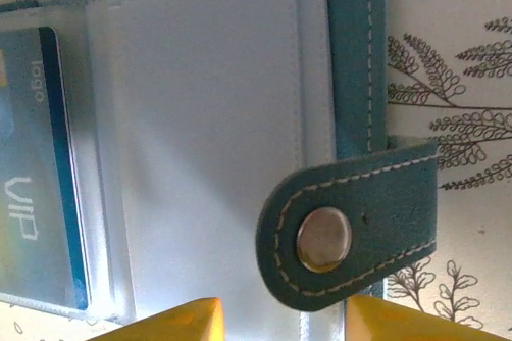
From the end effector's own viewpoint, up or down to point at the blue VIP card?
Answer:
Up
Which way is the blue VIP card, left or right of the gripper jaws?
Answer:
Left
Checking: how far is the blue VIP card from my camera right now?
Answer:
0.123 meters
